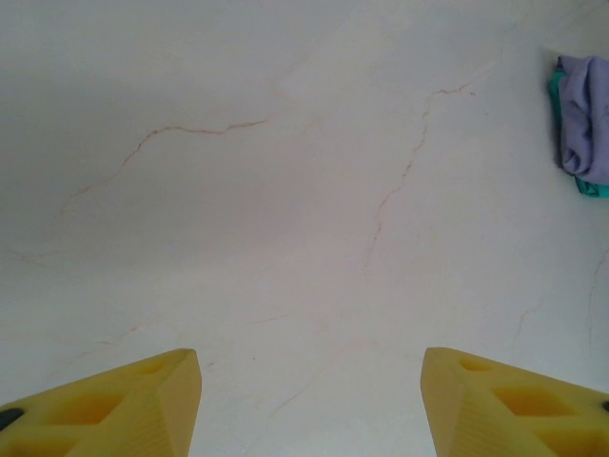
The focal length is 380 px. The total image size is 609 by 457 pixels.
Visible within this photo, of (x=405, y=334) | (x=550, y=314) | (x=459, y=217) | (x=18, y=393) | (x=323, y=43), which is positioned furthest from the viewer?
(x=550, y=314)

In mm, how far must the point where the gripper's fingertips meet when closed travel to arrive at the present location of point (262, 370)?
120

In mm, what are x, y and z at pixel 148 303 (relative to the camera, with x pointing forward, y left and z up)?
(184, 77, -37)

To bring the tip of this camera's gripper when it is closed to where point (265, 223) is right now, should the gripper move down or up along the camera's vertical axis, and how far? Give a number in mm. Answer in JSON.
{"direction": "up", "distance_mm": 38}

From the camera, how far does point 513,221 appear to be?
1.124 ft

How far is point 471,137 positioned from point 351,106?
5.26 inches

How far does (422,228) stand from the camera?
0.28 m

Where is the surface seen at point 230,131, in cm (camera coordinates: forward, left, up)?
(22.6, 4.5, 5.8)

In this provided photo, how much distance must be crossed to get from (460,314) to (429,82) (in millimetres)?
200

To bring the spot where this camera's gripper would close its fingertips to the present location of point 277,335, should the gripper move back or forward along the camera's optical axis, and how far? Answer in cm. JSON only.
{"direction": "forward", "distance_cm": 11.8}

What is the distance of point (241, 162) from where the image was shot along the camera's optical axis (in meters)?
0.23

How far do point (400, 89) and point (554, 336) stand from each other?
260 millimetres

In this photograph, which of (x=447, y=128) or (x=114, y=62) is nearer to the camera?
(x=114, y=62)

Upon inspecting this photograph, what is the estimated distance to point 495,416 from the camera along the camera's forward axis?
2.39 inches

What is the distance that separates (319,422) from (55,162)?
0.636 ft

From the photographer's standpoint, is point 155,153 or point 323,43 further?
point 323,43

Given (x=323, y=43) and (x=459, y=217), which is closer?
(x=323, y=43)

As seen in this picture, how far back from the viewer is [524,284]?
0.33 meters

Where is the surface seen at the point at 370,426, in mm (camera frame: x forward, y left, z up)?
(227, -40, -121)

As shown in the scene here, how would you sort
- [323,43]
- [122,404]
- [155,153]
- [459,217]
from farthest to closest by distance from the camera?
[459,217], [323,43], [155,153], [122,404]

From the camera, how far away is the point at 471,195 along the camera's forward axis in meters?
0.32

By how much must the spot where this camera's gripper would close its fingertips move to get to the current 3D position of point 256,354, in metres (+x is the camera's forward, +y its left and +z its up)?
(0.110, 0.028, -0.034)

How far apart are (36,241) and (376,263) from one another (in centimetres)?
19.3

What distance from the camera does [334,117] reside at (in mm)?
268

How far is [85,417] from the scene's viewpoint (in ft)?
0.23

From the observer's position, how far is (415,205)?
0.940 ft

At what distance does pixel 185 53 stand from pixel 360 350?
21.1cm
